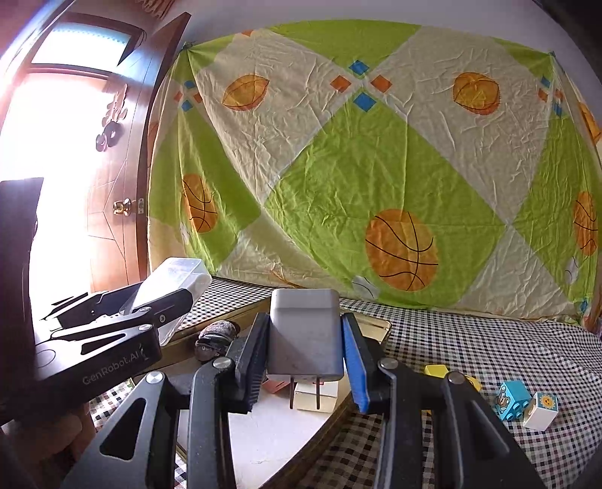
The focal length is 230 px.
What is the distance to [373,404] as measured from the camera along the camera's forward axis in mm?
63

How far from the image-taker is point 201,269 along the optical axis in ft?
0.586

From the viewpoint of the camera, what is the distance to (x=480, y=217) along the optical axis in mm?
354

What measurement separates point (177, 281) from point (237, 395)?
0.420ft

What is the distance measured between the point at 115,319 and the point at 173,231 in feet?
2.110

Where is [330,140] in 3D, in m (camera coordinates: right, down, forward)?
(0.054, -0.243, 0.430)

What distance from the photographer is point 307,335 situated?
106 mm

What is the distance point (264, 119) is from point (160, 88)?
0.506 m

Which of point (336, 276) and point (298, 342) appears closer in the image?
point (298, 342)

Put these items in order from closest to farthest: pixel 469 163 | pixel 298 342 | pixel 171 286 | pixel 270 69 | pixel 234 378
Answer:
1. pixel 234 378
2. pixel 298 342
3. pixel 171 286
4. pixel 469 163
5. pixel 270 69

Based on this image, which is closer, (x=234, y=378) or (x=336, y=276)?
(x=234, y=378)

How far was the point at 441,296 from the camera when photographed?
41.1cm

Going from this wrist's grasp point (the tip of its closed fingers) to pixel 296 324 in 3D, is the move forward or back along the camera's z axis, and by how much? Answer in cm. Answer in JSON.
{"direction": "back", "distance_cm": 1.9}

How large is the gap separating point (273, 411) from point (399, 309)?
1.191ft

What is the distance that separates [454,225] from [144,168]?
0.909 metres

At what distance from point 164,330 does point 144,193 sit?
28.66 inches

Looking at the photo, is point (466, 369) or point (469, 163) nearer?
point (466, 369)

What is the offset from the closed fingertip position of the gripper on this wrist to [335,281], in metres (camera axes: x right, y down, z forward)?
(0.069, 0.013, 0.381)

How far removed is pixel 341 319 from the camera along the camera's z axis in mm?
115

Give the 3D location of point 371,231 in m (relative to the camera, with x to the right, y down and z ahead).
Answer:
(0.132, -0.054, 0.439)

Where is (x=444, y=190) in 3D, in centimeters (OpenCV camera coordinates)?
(27.2, -13.2, 37.3)

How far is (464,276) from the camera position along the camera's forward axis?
384 mm

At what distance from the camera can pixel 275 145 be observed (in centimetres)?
47.0

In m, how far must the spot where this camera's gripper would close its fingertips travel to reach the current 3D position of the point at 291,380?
0.037

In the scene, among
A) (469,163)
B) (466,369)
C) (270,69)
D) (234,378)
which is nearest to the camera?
(234,378)

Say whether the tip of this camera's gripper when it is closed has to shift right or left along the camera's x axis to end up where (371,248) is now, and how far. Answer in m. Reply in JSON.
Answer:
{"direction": "right", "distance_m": 0.132}

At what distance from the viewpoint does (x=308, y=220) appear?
1.583 feet
